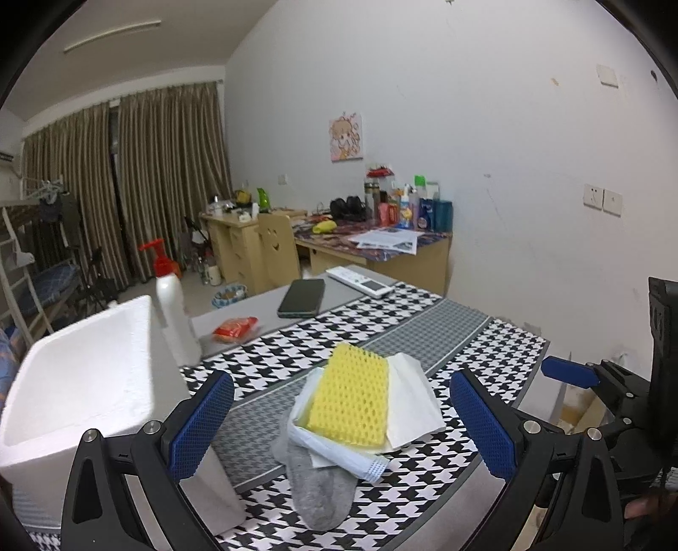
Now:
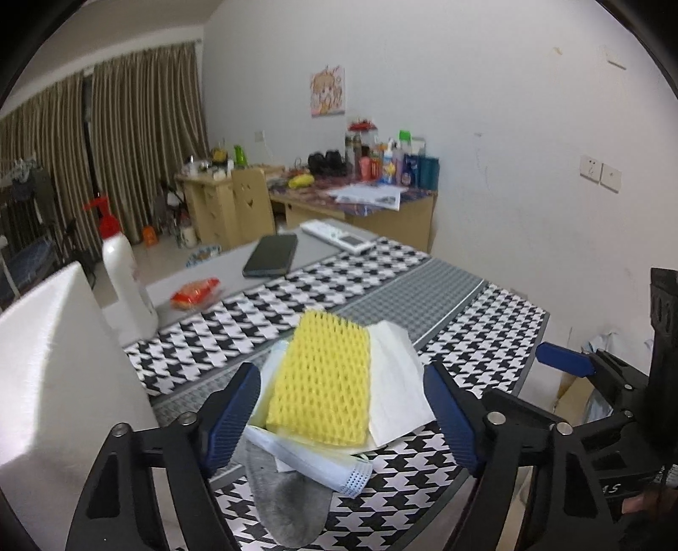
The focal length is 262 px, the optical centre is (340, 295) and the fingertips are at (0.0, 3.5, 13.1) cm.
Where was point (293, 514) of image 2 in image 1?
[323, 501]
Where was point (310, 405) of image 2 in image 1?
[341, 413]
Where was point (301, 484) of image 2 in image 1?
[331, 478]
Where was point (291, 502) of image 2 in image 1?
[322, 491]
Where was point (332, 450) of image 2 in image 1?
[358, 449]
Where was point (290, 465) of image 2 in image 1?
[326, 457]
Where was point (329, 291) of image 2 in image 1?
[354, 330]
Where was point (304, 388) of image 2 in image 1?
[337, 401]
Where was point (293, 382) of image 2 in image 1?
[329, 396]
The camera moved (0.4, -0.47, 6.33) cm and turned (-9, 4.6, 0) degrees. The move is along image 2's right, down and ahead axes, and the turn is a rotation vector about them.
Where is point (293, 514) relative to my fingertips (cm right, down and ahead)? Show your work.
Match in image 1: (323, 501)
Lens distortion: too large to triangulate
Depth ~ 13.0 cm
Right of the camera ~ -3.3 cm
Down from the camera ~ 15.0 cm
From the fingertips = (right, down, depth) - fingertips = (-3.3, 15.0, 13.0) - (0.0, 3.5, 13.1) = (-3.3, 11.5, -0.1) cm
Is that point where the fingertips would close? no
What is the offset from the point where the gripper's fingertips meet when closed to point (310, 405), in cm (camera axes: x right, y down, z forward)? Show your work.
Match in image 1: (341, 413)
Lens distortion: too large to triangulate
Depth ~ 16.9 cm
Right of the camera ~ -2.1 cm
Down from the camera ~ 7.6 cm
From the fingertips = (right, down, depth) - fingertips = (-2.1, 7.6, 16.9) - (0.0, 3.5, 13.1) = (-2.1, 4.1, 3.8) cm
Is that point where the fingertips would close? no
